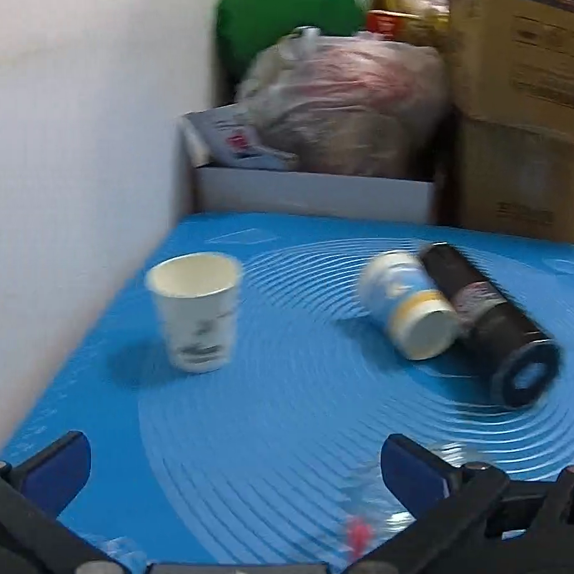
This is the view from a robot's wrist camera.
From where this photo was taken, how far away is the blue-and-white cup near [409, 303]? ~365 mm
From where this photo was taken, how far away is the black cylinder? ~328 mm
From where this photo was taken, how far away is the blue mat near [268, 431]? ~324 mm
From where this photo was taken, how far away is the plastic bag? ~664 mm
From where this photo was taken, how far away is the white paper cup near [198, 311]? ~345 mm
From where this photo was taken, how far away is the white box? ~684 mm
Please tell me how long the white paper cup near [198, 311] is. ~96 mm
